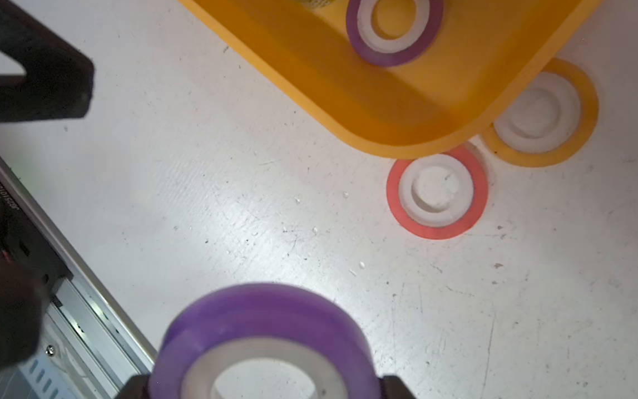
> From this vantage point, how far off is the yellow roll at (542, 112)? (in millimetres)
217 mm.
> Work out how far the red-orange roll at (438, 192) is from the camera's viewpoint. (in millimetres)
232 mm.
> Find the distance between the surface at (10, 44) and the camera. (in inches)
3.3 in.
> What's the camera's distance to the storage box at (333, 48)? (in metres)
0.241 m.
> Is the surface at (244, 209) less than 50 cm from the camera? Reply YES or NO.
YES.
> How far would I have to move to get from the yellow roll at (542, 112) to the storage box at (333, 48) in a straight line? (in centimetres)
12.3 cm.
